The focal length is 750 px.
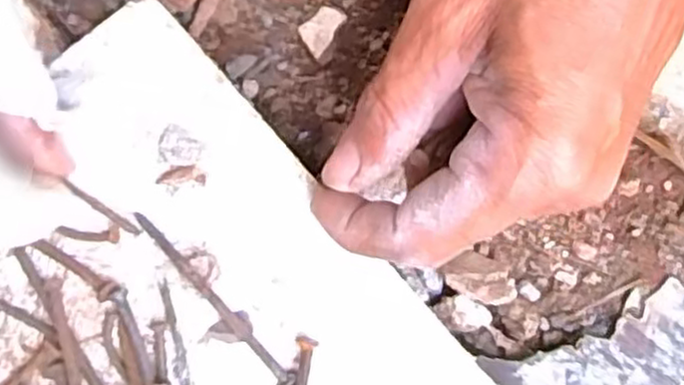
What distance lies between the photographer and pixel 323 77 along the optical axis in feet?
1.057

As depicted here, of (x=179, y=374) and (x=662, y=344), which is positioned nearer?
(x=179, y=374)

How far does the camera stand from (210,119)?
0.887 feet

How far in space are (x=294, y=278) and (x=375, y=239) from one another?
0.047 meters

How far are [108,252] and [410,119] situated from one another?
0.117 meters

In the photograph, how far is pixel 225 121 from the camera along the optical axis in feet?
0.885

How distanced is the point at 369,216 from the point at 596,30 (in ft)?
0.267

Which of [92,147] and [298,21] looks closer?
[92,147]

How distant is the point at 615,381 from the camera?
0.906 ft

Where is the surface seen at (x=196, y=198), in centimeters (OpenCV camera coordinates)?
(-5.1, 0.2, 26.4)

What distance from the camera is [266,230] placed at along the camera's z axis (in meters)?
0.260

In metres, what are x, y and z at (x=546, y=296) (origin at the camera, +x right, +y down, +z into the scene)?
(0.081, 0.041, 0.295)

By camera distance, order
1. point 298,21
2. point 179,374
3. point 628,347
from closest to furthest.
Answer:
point 179,374
point 628,347
point 298,21

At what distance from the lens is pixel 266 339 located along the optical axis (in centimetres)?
25.2

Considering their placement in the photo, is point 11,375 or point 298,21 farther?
point 298,21

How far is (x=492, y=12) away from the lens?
0.644 feet

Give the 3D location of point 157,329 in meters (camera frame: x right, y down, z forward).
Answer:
(-0.062, 0.046, 0.251)

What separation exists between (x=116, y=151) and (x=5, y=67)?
51 mm

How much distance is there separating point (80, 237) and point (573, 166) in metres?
0.167

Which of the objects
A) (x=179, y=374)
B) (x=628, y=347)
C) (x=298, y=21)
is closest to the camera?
(x=179, y=374)

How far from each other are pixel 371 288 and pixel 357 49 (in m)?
0.118

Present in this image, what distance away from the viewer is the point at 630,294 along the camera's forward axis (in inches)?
11.46

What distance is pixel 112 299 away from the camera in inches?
9.89
